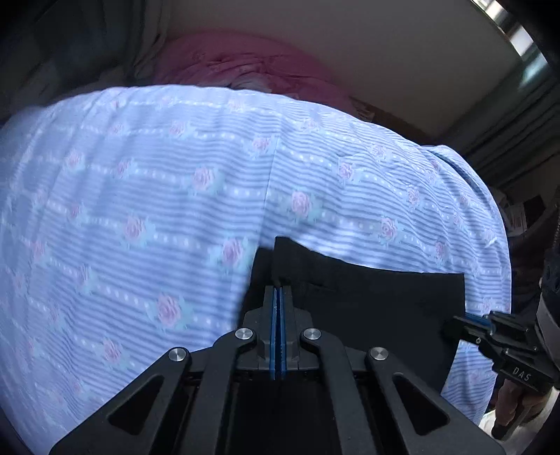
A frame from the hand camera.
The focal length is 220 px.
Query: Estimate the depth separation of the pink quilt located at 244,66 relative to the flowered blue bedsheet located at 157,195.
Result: 18.3 inches.
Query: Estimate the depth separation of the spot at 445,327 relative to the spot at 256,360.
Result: 3.4 inches.
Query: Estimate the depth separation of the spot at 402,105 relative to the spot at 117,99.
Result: 26.8 inches.
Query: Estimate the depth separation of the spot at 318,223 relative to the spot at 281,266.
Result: 0.9 inches.
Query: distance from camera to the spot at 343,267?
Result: 6.3 inches.
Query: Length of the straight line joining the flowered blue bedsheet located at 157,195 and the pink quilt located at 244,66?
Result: 30.3 inches.
